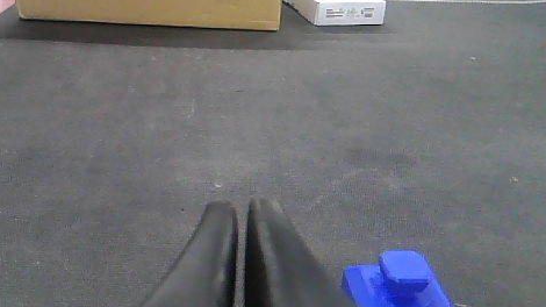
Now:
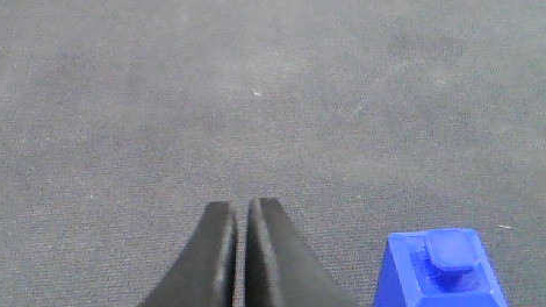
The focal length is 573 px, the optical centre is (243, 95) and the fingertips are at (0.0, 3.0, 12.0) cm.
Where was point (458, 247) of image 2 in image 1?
[410, 264]
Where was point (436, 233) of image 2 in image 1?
[389, 254]
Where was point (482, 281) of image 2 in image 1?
[437, 303]
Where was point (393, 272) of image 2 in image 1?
[350, 299]
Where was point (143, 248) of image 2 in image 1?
out of view
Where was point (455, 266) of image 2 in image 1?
[410, 279]
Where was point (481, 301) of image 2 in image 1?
out of view
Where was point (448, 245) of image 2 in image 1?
[401, 262]
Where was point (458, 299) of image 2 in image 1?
out of view
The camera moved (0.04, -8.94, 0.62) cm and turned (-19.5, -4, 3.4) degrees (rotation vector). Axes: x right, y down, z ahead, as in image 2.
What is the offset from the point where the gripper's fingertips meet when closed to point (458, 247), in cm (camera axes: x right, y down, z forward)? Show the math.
In image 1: (410, 264)
Lens distortion: small
Corrected for the turn = (410, 264) rotated by (19.5, 4, -3.4) degrees = (451, 55)
Shift in y = 55 - 247 = -192 px
Pixels from centre = 55 - 95 = -40 px
Depth = (focal length * move down - pixels from centre * move ahead) / shift = (573 * (-8.94) - (-40) * 0.62) / (-192) = (-5122.62 - (-24.8)) / (-192) = -5097.82 / (-192) = 26.6 cm
Right of the camera = (x - centre x) * depth / focal length = (458 - 243) * 26.6 / 573 = 10.0 cm
Down from the camera = (y - centre y) * depth / focal length = (247 - 95) * 26.6 / 573 = 7.1 cm
From the fingertips = (right, down, depth) - fingertips = (10.0, 7.1, 26.6) - (0.0, 3.0, 12.0) = (10.0, 4.1, 14.6) cm
Between the fingers? no
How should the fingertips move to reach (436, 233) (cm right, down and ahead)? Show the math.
In image 1: (389, 254)
Lens distortion: small
Corrected for the turn = (389, 254) rotated by (19.5, 4, -3.4) degrees = (431, 46)
Shift in y = 46 - 233 = -187 px
Pixels from centre = 46 - 95 = -49 px
Depth = (focal length * move down - pixels from centre * move ahead) / shift = (573 * (-8.94) - (-49) * 0.62) / (-187) = (-5122.62 - (-30.38)) / (-187) = -5092.24 / (-187) = 27.2 cm
Right of the camera = (x - centre x) * depth / focal length = (436 - 243) * 27.2 / 573 = 9.2 cm
Down from the camera = (y - centre y) * depth / focal length = (233 - 95) * 27.2 / 573 = 6.6 cm
From the fingertips = (right, down, depth) - fingertips = (9.2, 6.6, 27.2) - (0.0, 3.0, 12.0) = (9.2, 3.6, 15.2) cm
Between the fingers? no
